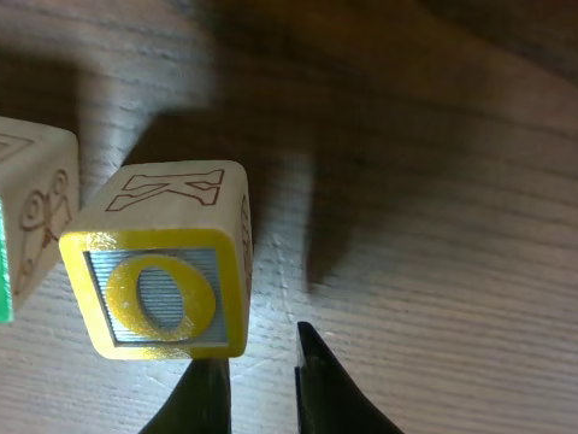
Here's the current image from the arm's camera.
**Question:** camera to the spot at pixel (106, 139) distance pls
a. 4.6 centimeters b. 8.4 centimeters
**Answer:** b. 8.4 centimeters

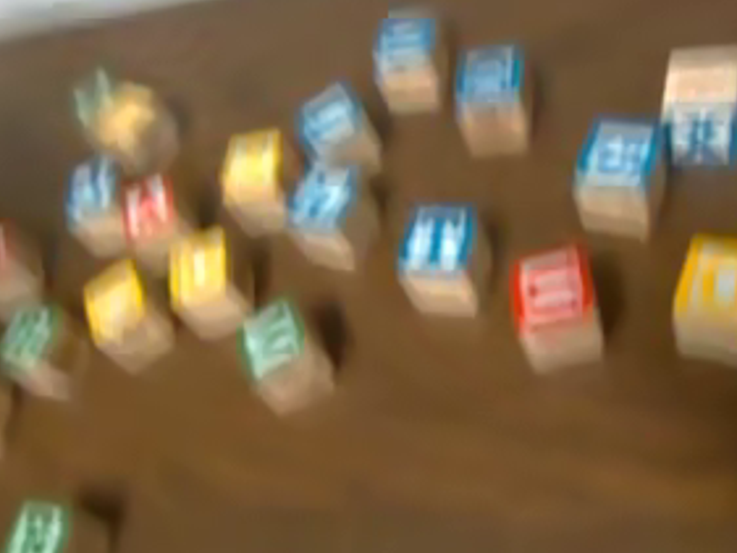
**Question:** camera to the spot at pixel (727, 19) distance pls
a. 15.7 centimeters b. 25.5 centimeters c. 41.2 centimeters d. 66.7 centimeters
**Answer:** c. 41.2 centimeters

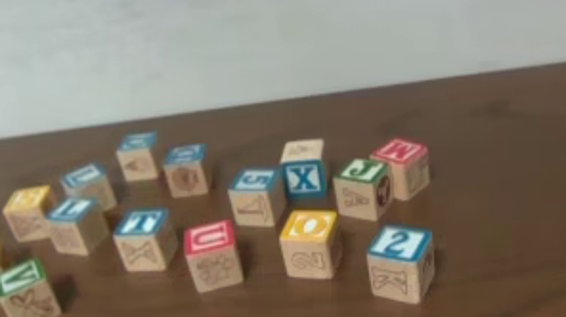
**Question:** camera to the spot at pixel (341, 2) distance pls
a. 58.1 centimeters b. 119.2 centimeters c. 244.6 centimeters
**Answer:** a. 58.1 centimeters

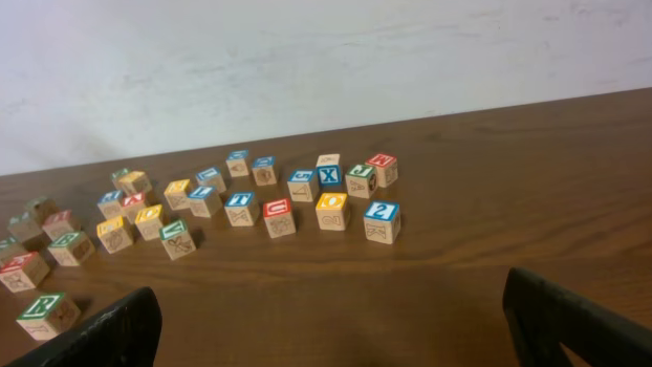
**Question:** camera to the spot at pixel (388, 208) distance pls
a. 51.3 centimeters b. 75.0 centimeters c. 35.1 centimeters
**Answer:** c. 35.1 centimeters

